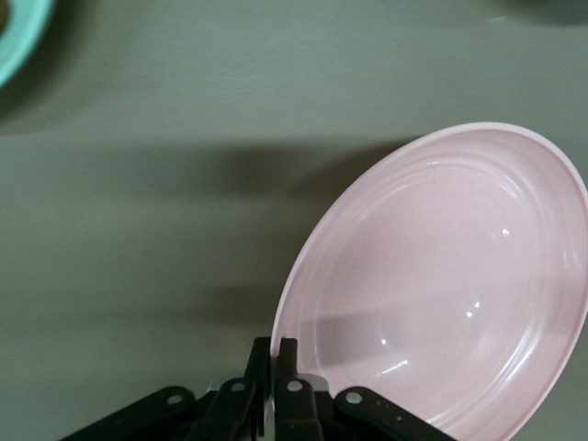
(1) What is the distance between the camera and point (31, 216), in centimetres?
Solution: around 20.1 centimetres
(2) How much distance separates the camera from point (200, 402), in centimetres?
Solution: around 11.7 centimetres
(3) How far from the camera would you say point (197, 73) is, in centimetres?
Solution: around 18.4 centimetres
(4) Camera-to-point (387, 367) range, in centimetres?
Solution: around 18.5 centimetres
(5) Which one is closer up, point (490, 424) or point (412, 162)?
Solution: point (412, 162)
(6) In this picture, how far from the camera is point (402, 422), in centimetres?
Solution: around 9.8 centimetres
